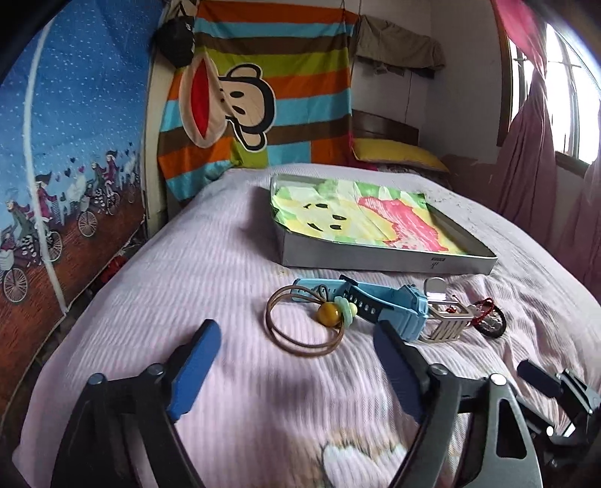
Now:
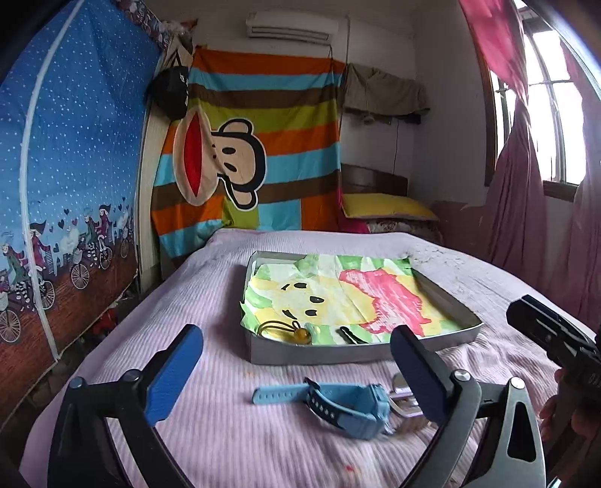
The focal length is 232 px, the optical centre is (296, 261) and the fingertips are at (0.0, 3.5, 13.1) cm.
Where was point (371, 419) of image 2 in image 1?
[413, 313]
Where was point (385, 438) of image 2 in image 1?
[422, 343]
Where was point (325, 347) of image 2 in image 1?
[358, 246]
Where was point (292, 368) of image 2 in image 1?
[324, 271]
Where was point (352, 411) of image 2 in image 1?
[394, 305]
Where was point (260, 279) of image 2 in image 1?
[282, 198]
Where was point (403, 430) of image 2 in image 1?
[436, 338]
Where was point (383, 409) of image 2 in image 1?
[423, 305]
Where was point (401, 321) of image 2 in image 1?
[421, 244]
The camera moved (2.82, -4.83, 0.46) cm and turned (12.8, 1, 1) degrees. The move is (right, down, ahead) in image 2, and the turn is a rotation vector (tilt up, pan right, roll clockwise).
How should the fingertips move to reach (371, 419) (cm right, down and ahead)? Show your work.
Match in image 1: (413, 313)
Lens distortion: too large to triangulate
Estimated depth ≈ 13.7 cm
Right of the camera ≈ 5.6 cm
Down from the camera ≈ 11.8 cm
Offset = (right, down, depth) − fingertips = (5.6, 11.8, 13.7) − (0.0, 3.5, 13.1) = (5.6, 8.3, 0.6) cm
Between the fingers? no
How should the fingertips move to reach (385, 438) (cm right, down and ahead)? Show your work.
Match in image 1: (422, 343)
Lens distortion: too large to triangulate
Estimated depth ≈ 13.9 cm
Right of the camera ≈ 7.3 cm
Down from the camera ≈ 14.6 cm
Offset = (right, down, depth) − fingertips = (7.3, 14.6, 13.9) − (0.0, 3.5, 13.1) = (7.3, 11.1, 0.8) cm
Between the fingers? no
